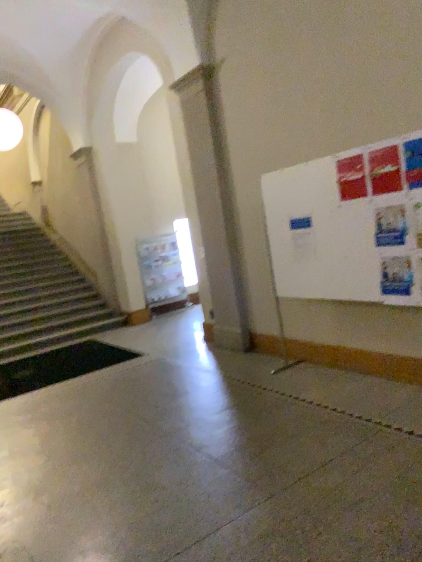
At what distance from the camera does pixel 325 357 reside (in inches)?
179

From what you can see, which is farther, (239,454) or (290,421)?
(290,421)

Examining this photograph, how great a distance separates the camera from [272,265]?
184 inches

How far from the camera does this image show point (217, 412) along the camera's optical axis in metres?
3.74

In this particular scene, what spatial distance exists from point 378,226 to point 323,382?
1.43 meters

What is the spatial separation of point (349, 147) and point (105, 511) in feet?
10.8

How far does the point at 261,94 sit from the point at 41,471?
12.7 feet

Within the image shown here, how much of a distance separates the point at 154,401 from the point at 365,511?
7.48 ft

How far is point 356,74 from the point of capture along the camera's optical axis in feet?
12.4

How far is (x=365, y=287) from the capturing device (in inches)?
148

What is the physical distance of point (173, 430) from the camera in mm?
3525

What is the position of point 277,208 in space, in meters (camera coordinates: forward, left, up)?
(4.48, -0.64, 0.64)

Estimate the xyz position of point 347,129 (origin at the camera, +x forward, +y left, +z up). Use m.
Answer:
(3.95, -1.16, 1.23)

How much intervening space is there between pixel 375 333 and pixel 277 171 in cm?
175

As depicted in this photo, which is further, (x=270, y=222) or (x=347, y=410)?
(x=270, y=222)

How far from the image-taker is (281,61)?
4.39 m

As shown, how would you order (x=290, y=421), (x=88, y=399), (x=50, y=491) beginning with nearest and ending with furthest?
(x=50, y=491) < (x=290, y=421) < (x=88, y=399)

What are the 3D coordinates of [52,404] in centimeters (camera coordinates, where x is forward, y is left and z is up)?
(449, 152, -125)

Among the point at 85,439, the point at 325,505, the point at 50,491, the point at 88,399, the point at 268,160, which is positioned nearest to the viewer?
the point at 325,505

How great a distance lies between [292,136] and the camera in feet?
14.7

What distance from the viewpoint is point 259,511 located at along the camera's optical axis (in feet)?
7.88

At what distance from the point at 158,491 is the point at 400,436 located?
60.1 inches

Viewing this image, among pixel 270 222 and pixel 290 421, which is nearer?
pixel 290 421
